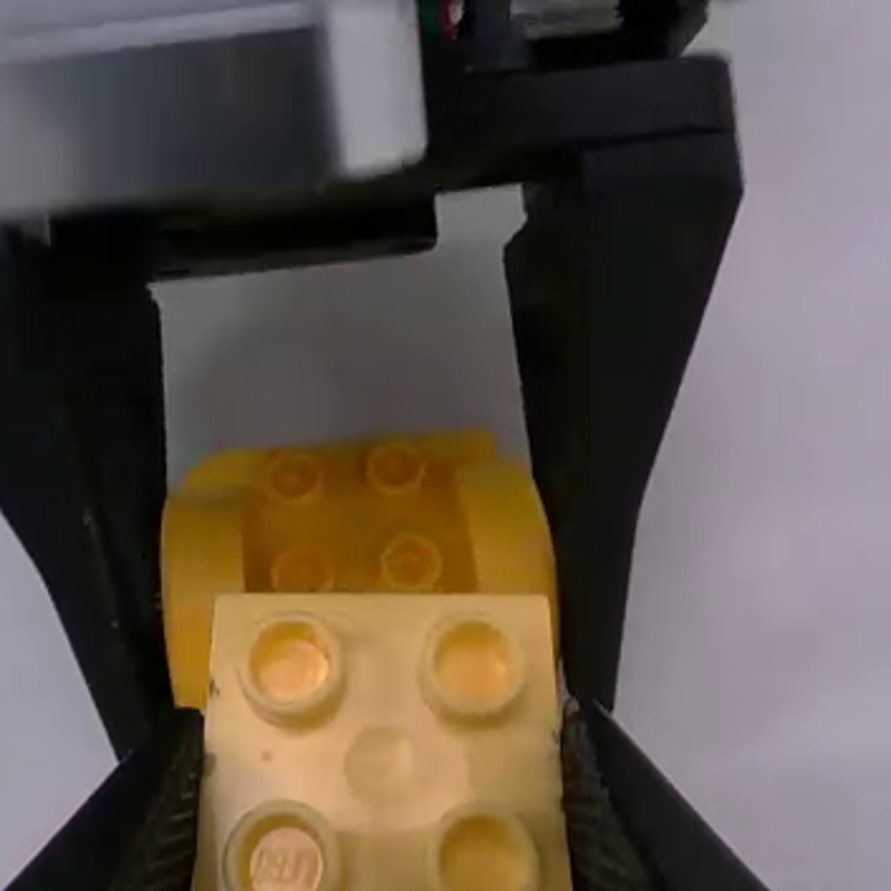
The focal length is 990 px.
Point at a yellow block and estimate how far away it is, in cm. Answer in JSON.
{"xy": [379, 821], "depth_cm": 8.4}
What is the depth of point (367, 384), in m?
0.193
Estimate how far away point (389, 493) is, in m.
0.130
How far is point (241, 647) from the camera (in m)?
0.090
